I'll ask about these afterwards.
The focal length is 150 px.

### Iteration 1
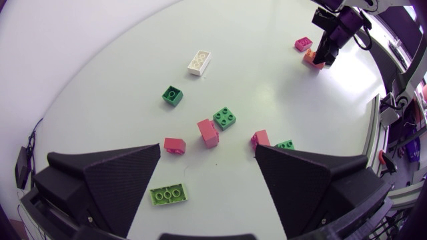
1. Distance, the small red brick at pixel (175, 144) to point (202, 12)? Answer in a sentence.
The straight-line distance between the small red brick at pixel (175, 144) and point (202, 12) is 49.3 centimetres.
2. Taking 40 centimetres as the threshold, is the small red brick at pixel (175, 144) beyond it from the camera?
No
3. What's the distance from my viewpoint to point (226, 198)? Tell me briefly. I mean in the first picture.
Looking through the camera, point (226, 198) is about 22.8 centimetres away.

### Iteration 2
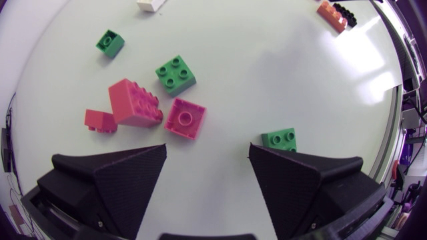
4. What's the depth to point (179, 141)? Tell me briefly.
The distance between the lens and point (179, 141) is 15.7 centimetres.
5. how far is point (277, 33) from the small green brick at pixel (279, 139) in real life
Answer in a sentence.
A straight line from the small green brick at pixel (279, 139) to point (277, 33) would be 14.0 centimetres long.

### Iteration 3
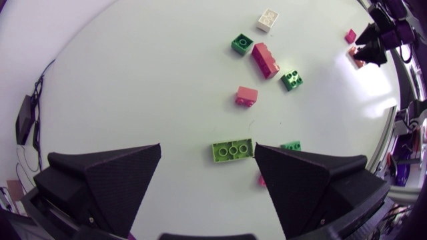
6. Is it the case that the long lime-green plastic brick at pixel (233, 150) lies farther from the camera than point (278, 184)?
Yes
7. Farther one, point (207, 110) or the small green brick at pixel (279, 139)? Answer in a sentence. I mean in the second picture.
Seen from the camera, of point (207, 110) and the small green brick at pixel (279, 139) the further one is point (207, 110).
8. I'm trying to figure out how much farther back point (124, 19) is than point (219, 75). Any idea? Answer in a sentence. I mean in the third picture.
Point (124, 19) is farther from the camera than point (219, 75) by 5.6 centimetres.

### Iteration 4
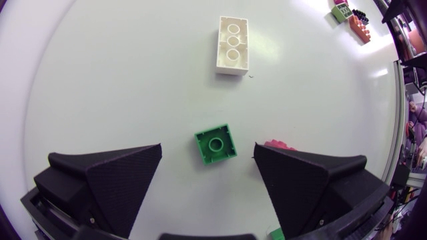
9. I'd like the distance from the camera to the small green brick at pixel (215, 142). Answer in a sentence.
The camera sees the small green brick at pixel (215, 142) at a depth of 13.6 centimetres.
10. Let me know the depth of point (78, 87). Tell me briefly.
Point (78, 87) is at a depth of 16.5 centimetres.
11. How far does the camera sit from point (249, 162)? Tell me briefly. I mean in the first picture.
Looking through the camera, point (249, 162) is about 25.3 centimetres away.
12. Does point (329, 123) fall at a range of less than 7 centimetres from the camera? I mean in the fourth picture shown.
No
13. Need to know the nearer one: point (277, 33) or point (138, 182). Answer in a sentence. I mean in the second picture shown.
Comparing point (277, 33) and point (138, 182), the smaller distance from the camera belongs to point (138, 182).
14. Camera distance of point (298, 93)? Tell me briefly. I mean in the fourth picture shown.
The distance from the camera to point (298, 93) is 15.7 centimetres.
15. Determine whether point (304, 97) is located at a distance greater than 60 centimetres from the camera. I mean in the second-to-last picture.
No
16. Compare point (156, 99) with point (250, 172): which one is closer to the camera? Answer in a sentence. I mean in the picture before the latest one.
Out of point (156, 99) and point (250, 172), closest to the camera is point (250, 172).
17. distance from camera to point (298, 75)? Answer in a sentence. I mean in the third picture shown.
Seen from the camera, point (298, 75) lies at a depth of 24.6 centimetres.
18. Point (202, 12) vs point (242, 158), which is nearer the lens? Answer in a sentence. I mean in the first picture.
Between point (202, 12) and point (242, 158), the one that comes first in depth is point (242, 158).
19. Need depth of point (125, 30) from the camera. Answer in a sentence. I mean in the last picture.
From the look of it, point (125, 30) is 17.0 centimetres from the camera.
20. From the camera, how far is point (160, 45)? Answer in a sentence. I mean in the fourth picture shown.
Seen from the camera, point (160, 45) lies at a depth of 16.6 centimetres.
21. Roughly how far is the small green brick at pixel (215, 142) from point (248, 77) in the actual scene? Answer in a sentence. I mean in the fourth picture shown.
The small green brick at pixel (215, 142) and point (248, 77) sit about 8.0 centimetres from each other.
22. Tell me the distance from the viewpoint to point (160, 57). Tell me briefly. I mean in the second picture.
Point (160, 57) sits 17.3 centimetres from the camera.
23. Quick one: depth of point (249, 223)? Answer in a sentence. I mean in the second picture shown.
From where the picture was taken, point (249, 223) is about 13.6 centimetres away.
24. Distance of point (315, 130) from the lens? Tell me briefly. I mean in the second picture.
The z-distance from the camera to point (315, 130) is 15.0 centimetres.
